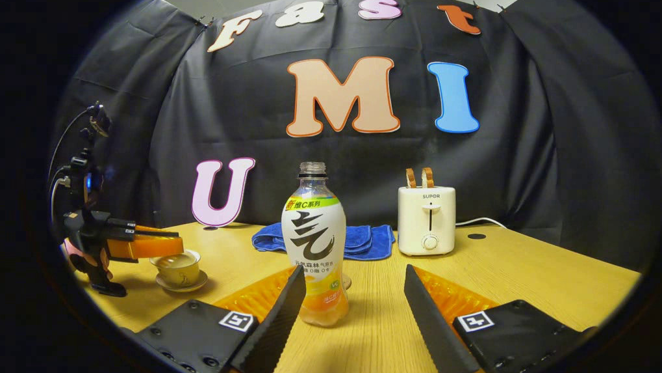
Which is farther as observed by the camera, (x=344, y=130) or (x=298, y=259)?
(x=344, y=130)

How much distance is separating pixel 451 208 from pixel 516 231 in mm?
411

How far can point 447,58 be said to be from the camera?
512 millimetres

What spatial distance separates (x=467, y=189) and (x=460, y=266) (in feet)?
1.080

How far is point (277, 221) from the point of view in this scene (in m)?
0.709

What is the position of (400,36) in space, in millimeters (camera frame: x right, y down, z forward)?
(227, -612, 541)

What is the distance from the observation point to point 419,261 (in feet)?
1.185

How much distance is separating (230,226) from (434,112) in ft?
2.729

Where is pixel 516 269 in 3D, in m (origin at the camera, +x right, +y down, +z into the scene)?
(0.312, 0.171, 0.228)

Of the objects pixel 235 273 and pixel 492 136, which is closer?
pixel 235 273

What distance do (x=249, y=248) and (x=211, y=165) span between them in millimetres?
470

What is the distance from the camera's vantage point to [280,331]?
0.080 metres

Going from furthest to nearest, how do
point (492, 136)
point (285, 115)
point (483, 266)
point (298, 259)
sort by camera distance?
1. point (285, 115)
2. point (492, 136)
3. point (483, 266)
4. point (298, 259)

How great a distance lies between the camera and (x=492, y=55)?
1.511 feet

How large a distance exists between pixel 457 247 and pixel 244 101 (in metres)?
0.873

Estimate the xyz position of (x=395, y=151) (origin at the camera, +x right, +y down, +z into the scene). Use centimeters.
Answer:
(18.9, -11.8, 58.9)

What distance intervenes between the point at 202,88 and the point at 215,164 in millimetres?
446

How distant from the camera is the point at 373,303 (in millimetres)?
236

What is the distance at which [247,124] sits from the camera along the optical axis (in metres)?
0.703

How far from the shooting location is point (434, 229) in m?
0.362

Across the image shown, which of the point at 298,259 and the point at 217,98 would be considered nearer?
the point at 298,259

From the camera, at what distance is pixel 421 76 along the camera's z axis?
542 mm

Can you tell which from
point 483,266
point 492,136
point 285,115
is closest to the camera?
point 483,266
